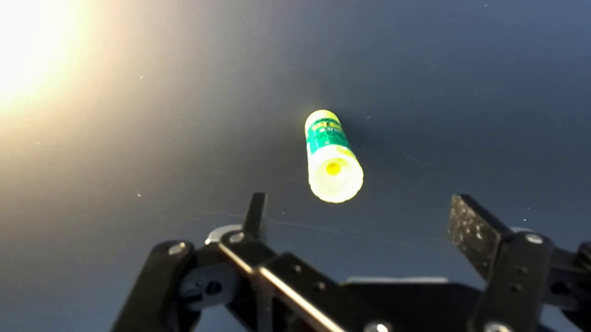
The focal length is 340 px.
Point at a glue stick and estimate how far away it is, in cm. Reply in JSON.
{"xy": [335, 172], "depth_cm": 20.5}
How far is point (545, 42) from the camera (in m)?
0.28
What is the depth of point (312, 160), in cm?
21.3
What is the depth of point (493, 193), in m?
0.33
